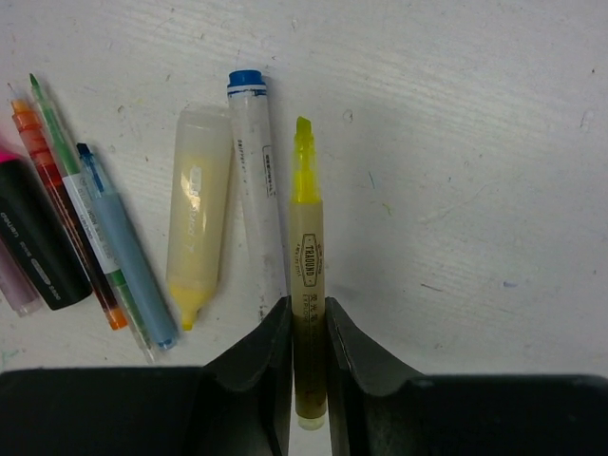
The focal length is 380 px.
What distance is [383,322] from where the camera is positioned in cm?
17.4

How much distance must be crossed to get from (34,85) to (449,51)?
17.5 cm

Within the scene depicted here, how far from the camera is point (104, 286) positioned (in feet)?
0.602

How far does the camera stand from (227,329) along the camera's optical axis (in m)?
0.188

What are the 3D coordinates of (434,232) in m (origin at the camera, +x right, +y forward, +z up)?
(0.052, 0.159, 0.001)

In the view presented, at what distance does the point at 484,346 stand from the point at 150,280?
16.1cm

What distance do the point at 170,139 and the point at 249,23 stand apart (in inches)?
2.32

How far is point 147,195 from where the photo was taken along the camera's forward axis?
0.174 metres

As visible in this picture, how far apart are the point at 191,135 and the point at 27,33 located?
3.41 inches

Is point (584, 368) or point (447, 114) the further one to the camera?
point (584, 368)

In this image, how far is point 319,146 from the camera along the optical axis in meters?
0.156

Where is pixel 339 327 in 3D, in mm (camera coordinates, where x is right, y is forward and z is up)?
(8, 108, -27)

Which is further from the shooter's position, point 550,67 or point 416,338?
point 416,338

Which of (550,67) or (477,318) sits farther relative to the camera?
(477,318)

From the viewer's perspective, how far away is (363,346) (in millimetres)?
95

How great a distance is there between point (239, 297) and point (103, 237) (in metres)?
0.071

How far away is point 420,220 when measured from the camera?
0.520 feet

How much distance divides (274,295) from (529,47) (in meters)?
0.139

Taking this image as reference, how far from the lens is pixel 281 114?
15.5 cm

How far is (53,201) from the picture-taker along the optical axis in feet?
0.571

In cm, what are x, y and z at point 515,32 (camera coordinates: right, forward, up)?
(7.4, 13.5, 7.3)
